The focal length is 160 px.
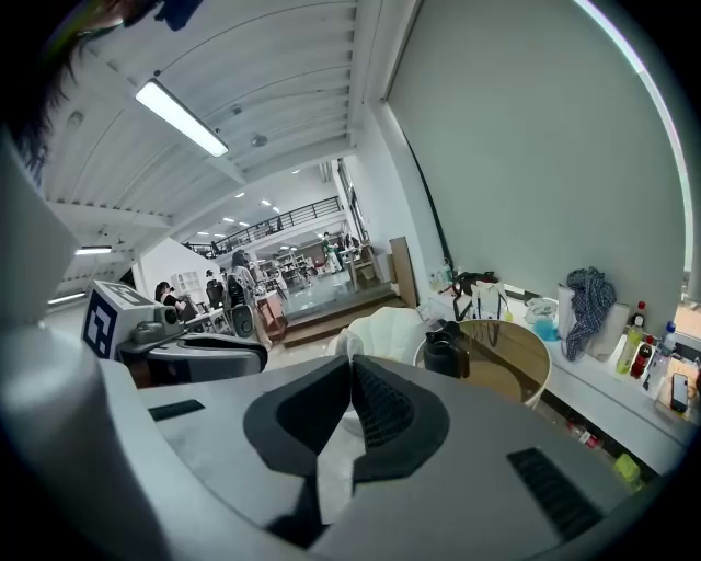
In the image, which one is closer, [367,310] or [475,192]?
[475,192]

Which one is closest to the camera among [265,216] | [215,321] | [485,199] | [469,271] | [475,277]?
[485,199]

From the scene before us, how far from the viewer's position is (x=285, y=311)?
10.383ft

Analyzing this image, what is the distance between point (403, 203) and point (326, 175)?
11.799ft

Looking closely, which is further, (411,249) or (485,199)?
(411,249)

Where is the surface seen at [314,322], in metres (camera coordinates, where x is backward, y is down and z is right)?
(-2.494, 0.709, -0.582)

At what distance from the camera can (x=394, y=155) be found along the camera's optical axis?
4.674 ft

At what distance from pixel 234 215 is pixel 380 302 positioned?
15.731 feet

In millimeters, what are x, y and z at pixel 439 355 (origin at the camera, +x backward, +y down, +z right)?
(-490, 263, 292)

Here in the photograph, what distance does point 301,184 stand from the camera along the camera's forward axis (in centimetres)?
425.1

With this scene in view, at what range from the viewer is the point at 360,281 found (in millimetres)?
3528

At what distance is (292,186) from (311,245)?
180.4 cm

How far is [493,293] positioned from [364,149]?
7.709 feet

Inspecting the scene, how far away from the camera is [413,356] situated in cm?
99.3

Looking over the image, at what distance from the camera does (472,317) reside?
1.050m

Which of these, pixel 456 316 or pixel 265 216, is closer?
pixel 456 316

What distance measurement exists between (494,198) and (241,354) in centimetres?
131.2

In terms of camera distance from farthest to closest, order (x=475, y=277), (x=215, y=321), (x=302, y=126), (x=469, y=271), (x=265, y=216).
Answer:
(x=265, y=216), (x=215, y=321), (x=302, y=126), (x=469, y=271), (x=475, y=277)

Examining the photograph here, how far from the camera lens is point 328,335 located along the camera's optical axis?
220.6 centimetres

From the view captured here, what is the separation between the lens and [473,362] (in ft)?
2.759

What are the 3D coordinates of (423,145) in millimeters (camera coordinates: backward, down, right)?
(-1209, -1198, 643)

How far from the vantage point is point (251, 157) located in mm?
1954

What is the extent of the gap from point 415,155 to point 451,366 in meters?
1.804
